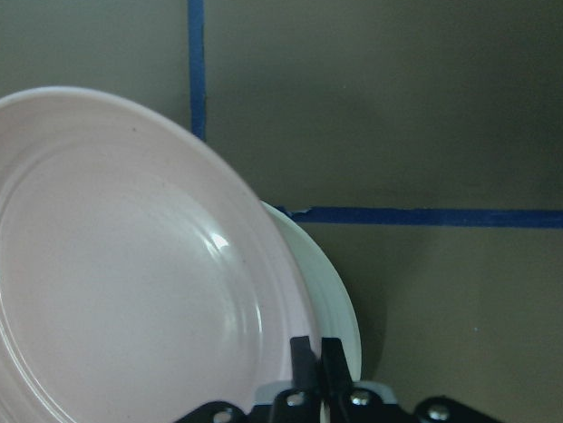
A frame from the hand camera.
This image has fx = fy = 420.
1. camera to point [324, 56] distance pls
Answer in millimetres.
roughly 240 mm
2. Find the depth of point [512, 120]. Answer in millimetres.
roughly 223 mm
3. Let me know whether point [257, 130] is farther from the camera than 400 mm. Write 1 for yes and 0 for no.
0
4. Find the distance between point [451, 223] and the camera. Answer in millimetres.
roughly 238 mm
5. Give an estimate of the distance between point [257, 130] and point [324, 56]. Answer in millimetres.
roughly 57 mm
